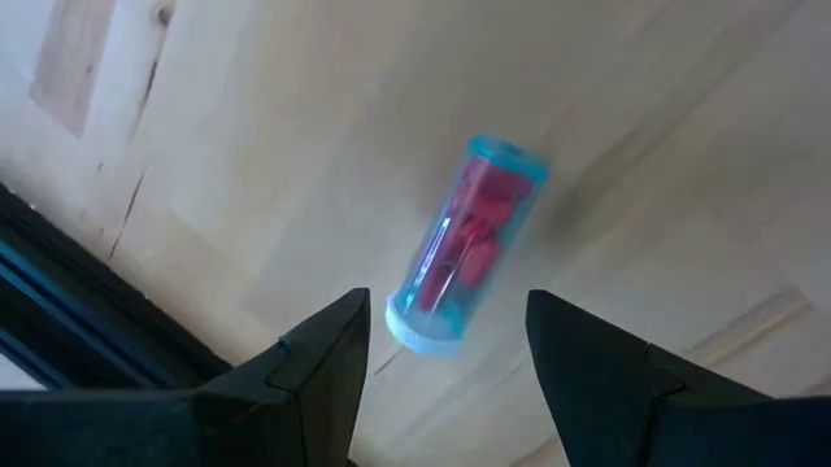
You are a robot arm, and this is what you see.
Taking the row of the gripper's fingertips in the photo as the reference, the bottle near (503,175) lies above it.
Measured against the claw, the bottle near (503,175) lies right.
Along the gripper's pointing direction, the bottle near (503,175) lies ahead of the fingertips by 23 millimetres.
